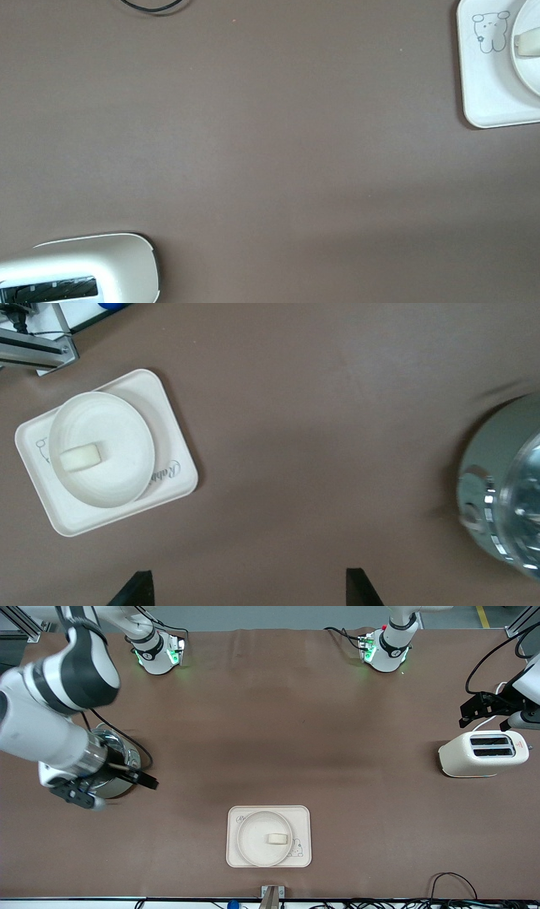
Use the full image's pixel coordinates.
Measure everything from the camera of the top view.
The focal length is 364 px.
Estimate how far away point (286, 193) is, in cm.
60.9
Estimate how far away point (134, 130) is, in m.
0.603
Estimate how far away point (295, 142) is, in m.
0.603
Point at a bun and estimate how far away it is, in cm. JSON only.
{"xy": [537, 41], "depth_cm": 57.6}
